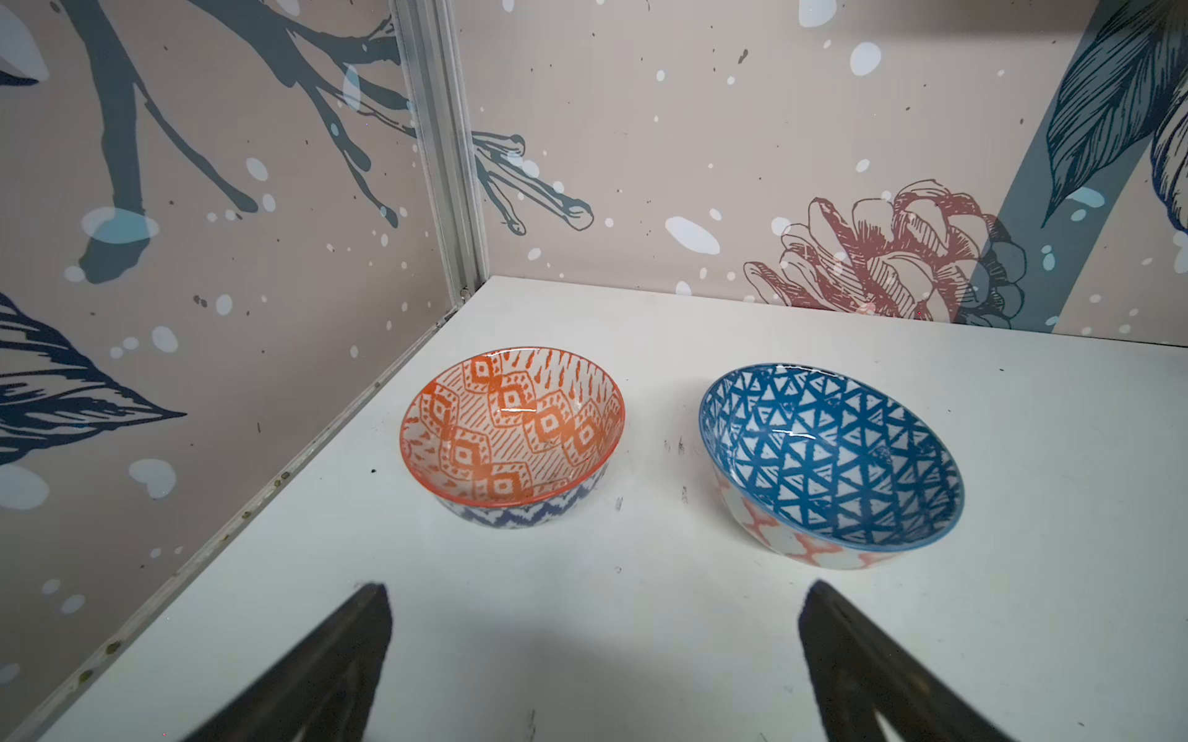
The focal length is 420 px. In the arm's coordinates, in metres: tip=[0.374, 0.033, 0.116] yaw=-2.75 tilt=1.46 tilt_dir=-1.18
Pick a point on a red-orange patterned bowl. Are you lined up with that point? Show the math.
Red-orange patterned bowl: at (513, 426)
Where the gripper would land if lowered straight down: below the picture
Gap right in the picture ≈ -0.049 m
Gap up in the picture ≈ 0.154 m
Picture right, in the arm's axes = (cos(yaw), sin(yaw)) = (cos(-2.75), sin(-2.75)) = (-0.924, -0.382)
Picture up, in the arm's axes = (-sin(yaw), cos(yaw)) = (0.382, -0.924)
Move = gap right × picture right + gap up × picture up = -0.049 × (-0.924, -0.382) + 0.154 × (0.382, -0.924) = (0.104, -0.124) m
Goal = tip + move = (0.374, 0.033) + (0.104, -0.124) = (0.478, -0.091) m
Length of the move = √(0.104² + (-0.124)²) = 0.162 m
Lined up (within 0.02 m)? 0.162 ≥ 0.02, so no
